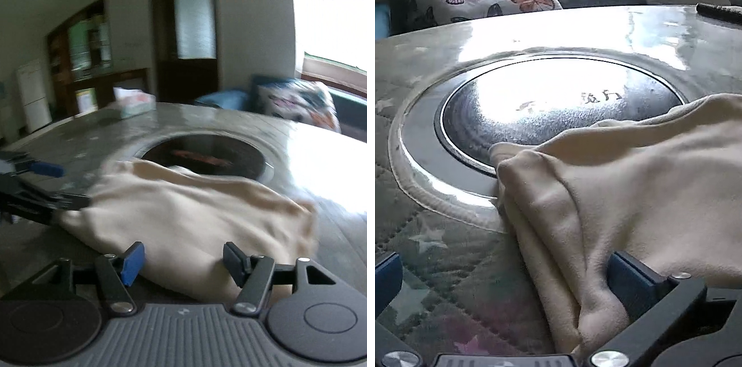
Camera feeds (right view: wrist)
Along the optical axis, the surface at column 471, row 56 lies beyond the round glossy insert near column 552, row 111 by 11.3 cm.
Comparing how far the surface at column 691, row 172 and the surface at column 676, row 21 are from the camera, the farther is the surface at column 676, row 21.
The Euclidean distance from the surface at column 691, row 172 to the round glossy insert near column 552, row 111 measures 14.6 cm.
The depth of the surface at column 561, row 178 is 21.0 cm.
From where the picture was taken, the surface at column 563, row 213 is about 18.9 cm away.
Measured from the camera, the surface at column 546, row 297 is 16.2 cm away.
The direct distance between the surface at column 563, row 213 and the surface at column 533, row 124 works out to 13.0 cm.
